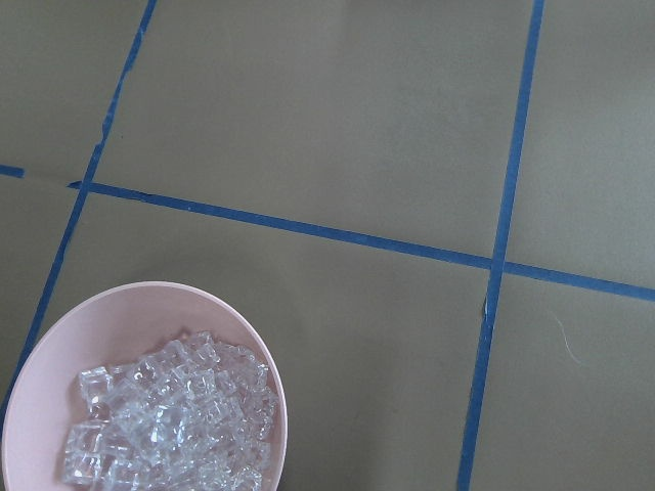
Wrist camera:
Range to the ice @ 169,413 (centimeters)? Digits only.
36.5
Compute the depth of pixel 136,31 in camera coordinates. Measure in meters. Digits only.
0.509
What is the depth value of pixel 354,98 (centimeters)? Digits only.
46.3
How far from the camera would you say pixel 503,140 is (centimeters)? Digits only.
43.7
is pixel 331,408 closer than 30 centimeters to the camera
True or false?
false
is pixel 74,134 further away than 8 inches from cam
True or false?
true
